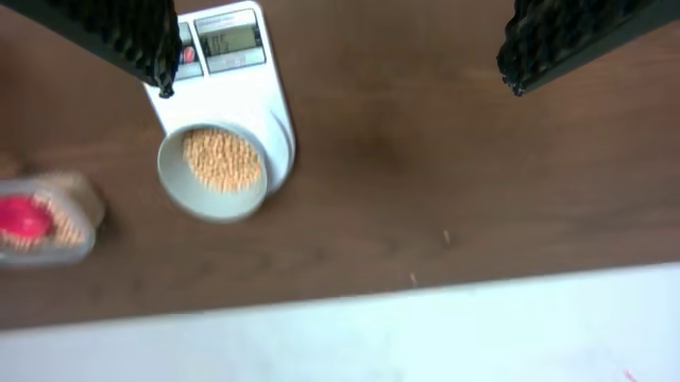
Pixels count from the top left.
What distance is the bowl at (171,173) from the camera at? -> The camera is 394 mm from the bowl at (171,173).
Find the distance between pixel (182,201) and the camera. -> About 399 mm from the camera.
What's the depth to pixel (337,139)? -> The depth is 443 mm.
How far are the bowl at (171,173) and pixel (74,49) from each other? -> I'd say 182 mm.
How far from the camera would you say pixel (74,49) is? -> Approximately 393 mm.
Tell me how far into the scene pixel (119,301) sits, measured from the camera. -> Looks like 630 mm.
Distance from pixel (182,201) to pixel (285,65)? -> approx 197 mm
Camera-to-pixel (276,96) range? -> It's about 390 mm away.
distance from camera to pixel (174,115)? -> That's 408 mm.
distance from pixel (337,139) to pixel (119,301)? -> Estimated: 518 mm.
